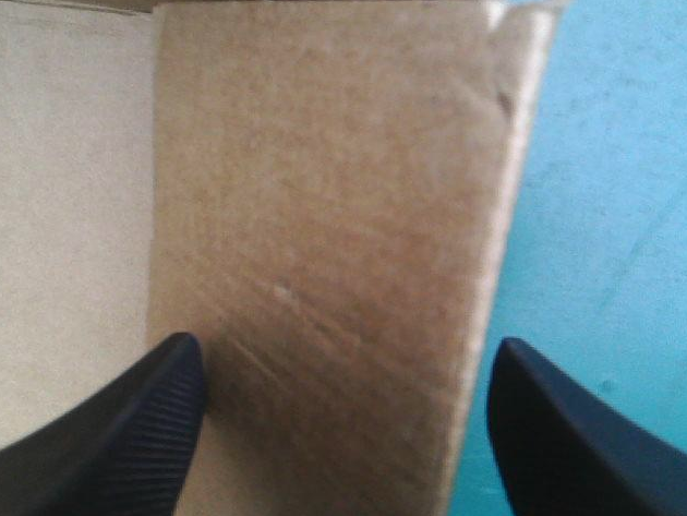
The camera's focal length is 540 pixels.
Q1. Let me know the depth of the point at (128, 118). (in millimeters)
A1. I'd estimate 176 mm.

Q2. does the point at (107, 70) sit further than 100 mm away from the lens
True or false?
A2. True

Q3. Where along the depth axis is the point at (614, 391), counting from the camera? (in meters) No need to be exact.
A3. It's 0.18 m away.

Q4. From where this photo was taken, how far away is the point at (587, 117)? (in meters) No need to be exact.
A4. 0.16 m or so.

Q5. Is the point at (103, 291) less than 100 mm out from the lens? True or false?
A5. False

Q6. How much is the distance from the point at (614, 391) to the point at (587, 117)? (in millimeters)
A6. The distance is about 91 mm.

